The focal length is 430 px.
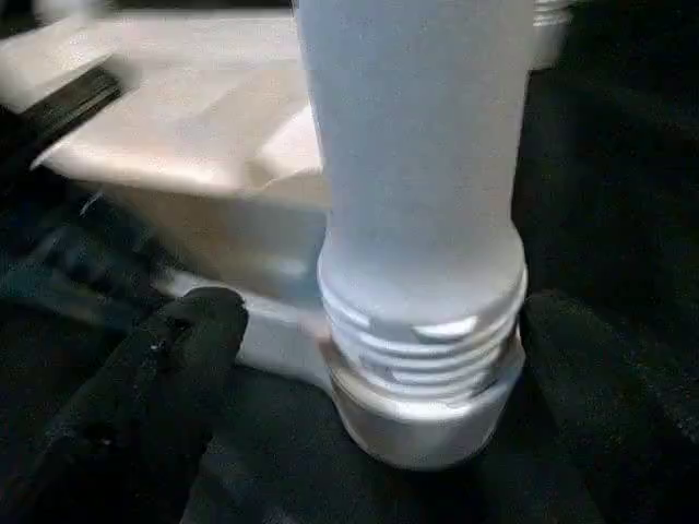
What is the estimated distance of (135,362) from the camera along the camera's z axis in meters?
0.064

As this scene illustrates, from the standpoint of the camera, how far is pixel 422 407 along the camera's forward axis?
9.5 cm

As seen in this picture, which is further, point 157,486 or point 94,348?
point 94,348

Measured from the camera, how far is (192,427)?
6.8 centimetres

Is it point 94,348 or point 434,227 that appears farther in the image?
point 94,348

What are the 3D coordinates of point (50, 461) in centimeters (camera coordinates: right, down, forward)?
(-3.6, 2.3, 5.1)

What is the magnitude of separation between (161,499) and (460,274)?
0.058 m

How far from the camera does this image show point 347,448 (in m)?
0.148

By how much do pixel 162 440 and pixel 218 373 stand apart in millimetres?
17

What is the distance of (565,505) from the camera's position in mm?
127

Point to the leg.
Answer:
(419, 197)

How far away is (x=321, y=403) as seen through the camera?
0.163 metres

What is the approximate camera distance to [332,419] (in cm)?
15.7

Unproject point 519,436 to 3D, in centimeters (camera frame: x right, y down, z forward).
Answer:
(5.7, 5.8, 14.4)

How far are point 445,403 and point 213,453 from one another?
0.320ft

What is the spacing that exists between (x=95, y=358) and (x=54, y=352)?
0.023 meters

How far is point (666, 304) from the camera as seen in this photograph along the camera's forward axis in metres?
0.184
